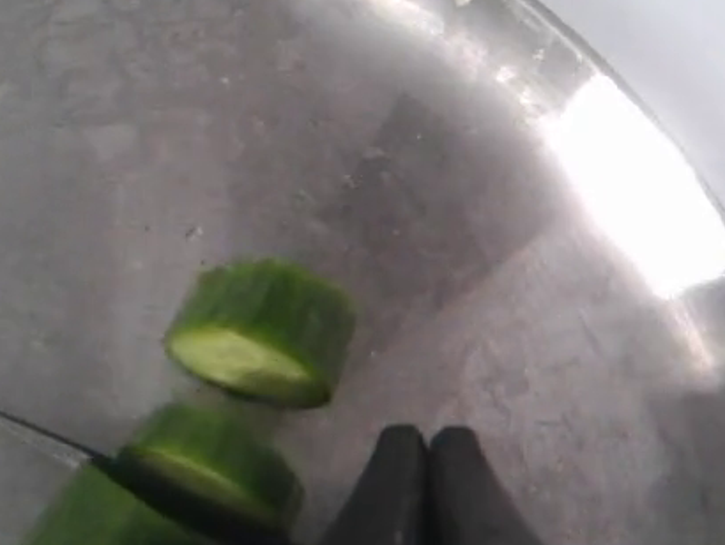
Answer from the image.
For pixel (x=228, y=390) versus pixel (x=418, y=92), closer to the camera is pixel (x=228, y=390).
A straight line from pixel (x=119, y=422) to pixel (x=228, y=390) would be 17 millimeters long.
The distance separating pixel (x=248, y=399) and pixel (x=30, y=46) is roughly 70 millimeters.
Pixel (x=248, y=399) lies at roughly 139 millimeters from the camera.
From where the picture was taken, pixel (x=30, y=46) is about 151 millimeters away.
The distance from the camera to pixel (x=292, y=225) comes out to 152 millimeters.
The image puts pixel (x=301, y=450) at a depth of 139 millimeters.
